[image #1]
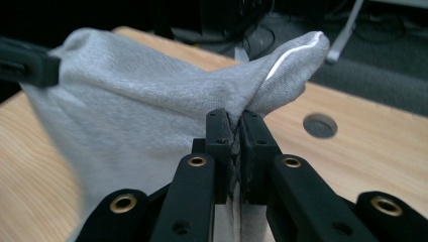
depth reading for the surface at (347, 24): 145.6cm
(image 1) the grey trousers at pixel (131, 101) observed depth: 14.2cm
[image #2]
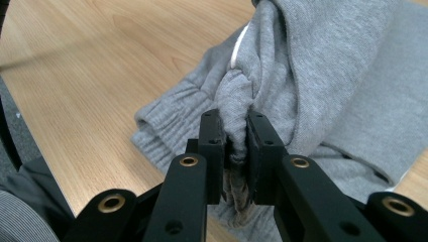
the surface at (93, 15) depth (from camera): 28.7cm
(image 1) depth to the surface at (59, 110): 16.1cm
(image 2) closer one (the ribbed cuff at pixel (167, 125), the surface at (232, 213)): the surface at (232, 213)
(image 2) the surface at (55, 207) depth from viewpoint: 22.7cm
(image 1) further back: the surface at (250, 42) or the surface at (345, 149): the surface at (250, 42)
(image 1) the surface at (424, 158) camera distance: 28.7cm
